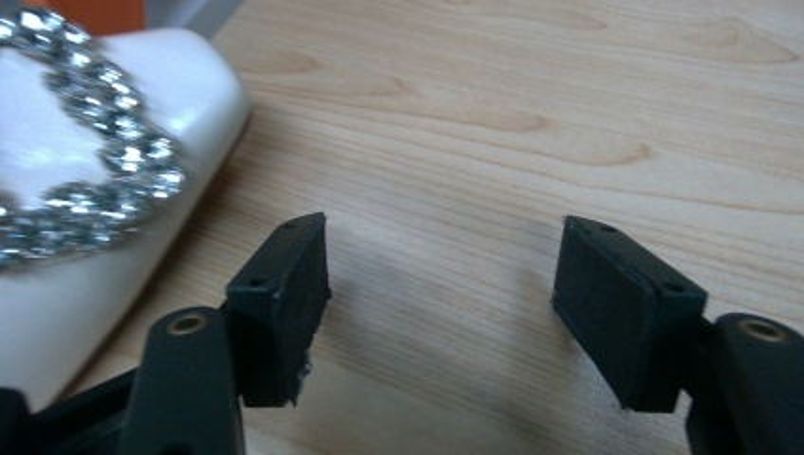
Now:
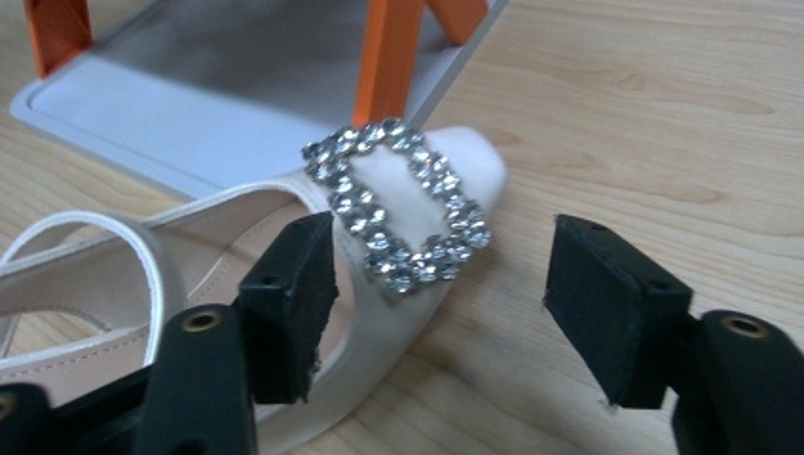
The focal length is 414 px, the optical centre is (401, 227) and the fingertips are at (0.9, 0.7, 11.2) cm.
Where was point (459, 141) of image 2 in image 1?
[161, 46]
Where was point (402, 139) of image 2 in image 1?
[48, 39]
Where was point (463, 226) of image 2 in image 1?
[134, 164]
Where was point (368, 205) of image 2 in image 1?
out of view
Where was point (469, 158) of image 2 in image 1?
[174, 70]
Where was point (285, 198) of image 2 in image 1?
out of view
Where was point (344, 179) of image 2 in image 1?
out of view
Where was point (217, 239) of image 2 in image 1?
out of view
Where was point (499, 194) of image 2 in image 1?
[231, 121]
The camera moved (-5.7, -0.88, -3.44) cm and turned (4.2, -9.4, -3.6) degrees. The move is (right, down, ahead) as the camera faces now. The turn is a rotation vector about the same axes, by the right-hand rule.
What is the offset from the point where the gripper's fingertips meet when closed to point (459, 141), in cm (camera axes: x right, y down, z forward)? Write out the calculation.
Match in image 1: (161, 46)
Lens distortion: small
Without the rotation = (161, 46) rotated by (-4.2, 9.4, 3.6) degrees = (259, 81)
Shift in x = 259 − 459 = -200 px
Pixels from centre = 259 − 401 = -142 px
Depth = (focal length × move right − pixels from centre × move ahead) / shift = (414 × (-5.7) − (-142) × (-3.44)) / (-200) = (-2359.8 − 488.48) / (-200) = -2848.28 / (-200) = 14.2 cm
Right of the camera = (x − centre x) × depth / focal length = (459 − 401) × 14.2 / 414 = 2.0 cm
Down from the camera = (y − centre y) × depth / focal length = (141 − 227) × 14.2 / 414 = -2.9 cm
From the fingertips = (right, down, depth) − fingertips = (2.0, -2.9, 14.2) − (0.9, 0.7, 11.2) = (1.1, -3.6, 3.0) cm
Would closing now pinch that exact spot? no
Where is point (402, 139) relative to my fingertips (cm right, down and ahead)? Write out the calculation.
Match in image 1: (48, 39)
Lens distortion: small
Without the rotation = (48, 39) rotated by (-4.2, 9.4, 3.6) degrees = (169, 76)
Shift in x = 169 − 402 = -233 px
Pixels from centre = 169 − 401 = -232 px
Depth = (focal length × move right − pixels from centre × move ahead) / shift = (414 × (-5.7) − (-232) × (-3.44)) / (-233) = (-2359.8 − 798.08) / (-233) = -3157.88 / (-233) = 13.6 cm
Right of the camera = (x − centre x) × depth / focal length = (402 − 401) × 13.6 / 414 = 0.0 cm
Down from the camera = (y − centre y) × depth / focal length = (139 − 227) × 13.6 / 414 = -2.9 cm
From the fingertips = (right, down, depth) − fingertips = (0.0, -2.9, 13.6) − (0.9, 0.7, 11.2) = (-0.9, -3.6, 2.4) cm
Would closing now pinch that exact spot? no
